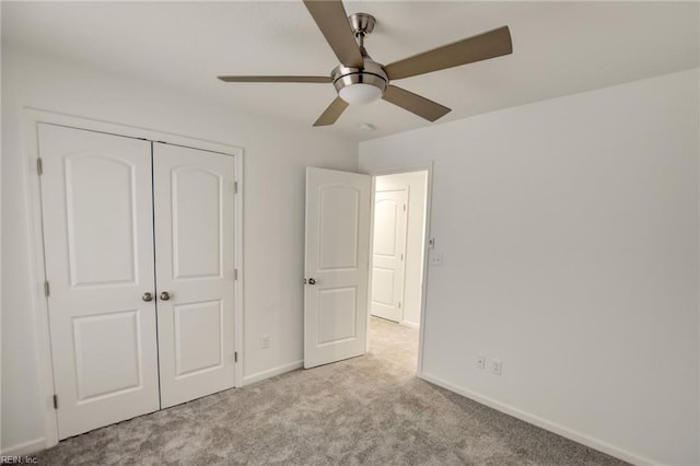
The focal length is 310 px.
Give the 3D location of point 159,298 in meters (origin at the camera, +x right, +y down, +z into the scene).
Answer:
(-1.38, 0.47, 2.24)

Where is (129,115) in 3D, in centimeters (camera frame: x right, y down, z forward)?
(-146, -78, 206)

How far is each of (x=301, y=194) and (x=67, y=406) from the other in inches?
87.0

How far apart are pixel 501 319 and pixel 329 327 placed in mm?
1584

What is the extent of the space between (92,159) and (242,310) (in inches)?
58.8

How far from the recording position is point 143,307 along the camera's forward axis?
7.18ft

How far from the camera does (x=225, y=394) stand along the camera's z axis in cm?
256

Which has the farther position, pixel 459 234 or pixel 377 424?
pixel 459 234

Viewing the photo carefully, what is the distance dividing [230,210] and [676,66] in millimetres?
2963

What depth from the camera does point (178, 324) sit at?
7.73 ft

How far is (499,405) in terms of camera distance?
244 centimetres

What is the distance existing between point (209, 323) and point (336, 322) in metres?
1.21

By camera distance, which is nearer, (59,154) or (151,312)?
(59,154)

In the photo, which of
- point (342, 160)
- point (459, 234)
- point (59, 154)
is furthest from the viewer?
point (342, 160)

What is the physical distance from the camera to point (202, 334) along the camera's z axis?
8.11 ft

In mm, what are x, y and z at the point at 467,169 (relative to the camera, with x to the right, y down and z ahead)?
(974, -530, 2574)

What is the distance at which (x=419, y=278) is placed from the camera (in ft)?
14.4

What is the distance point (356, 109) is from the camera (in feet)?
8.00

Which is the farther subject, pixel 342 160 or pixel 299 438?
pixel 342 160

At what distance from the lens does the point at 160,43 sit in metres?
1.60

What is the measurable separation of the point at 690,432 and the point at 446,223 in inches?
74.1

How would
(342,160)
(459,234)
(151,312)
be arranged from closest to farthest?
(151,312) < (459,234) < (342,160)

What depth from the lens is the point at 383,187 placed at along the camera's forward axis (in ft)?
15.3
